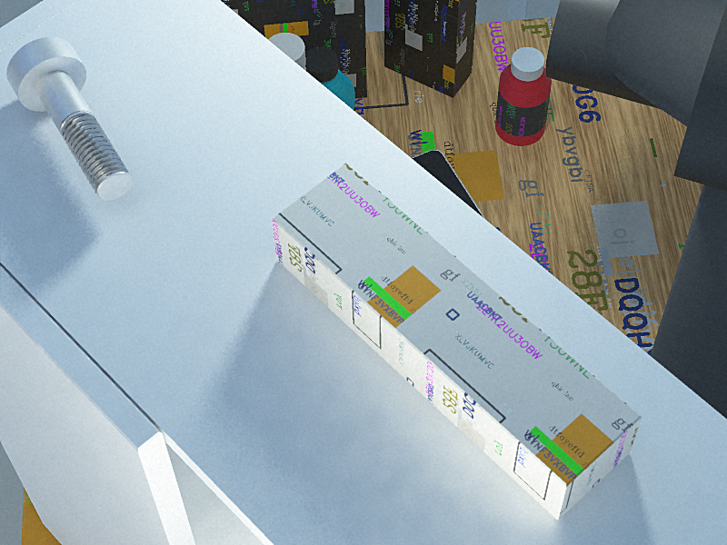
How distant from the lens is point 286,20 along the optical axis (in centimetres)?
133.3

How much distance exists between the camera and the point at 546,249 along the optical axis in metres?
1.340

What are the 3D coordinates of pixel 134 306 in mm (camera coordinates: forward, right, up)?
(707, -112, -17)

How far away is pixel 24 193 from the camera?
0.745m

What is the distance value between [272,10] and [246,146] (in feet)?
1.926

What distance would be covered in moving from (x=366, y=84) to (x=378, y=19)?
3.755 ft

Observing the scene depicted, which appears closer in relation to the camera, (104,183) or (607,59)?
(104,183)

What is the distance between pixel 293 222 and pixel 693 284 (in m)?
0.276

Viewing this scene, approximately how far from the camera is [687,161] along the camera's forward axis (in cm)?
76.7

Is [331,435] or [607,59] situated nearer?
[331,435]

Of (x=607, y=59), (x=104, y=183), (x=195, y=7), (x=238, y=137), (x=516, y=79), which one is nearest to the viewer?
(x=104, y=183)

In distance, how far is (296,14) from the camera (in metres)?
1.327

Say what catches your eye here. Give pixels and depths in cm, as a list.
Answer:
- bottle [522,98]: 134.6 cm

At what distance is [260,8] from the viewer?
1.316 m

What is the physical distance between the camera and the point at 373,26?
252.9 centimetres

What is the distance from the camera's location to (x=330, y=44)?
53.81 inches

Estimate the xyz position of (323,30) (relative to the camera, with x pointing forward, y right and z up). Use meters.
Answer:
(1.350, -0.038, 0.225)

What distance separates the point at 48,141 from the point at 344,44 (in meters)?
0.641
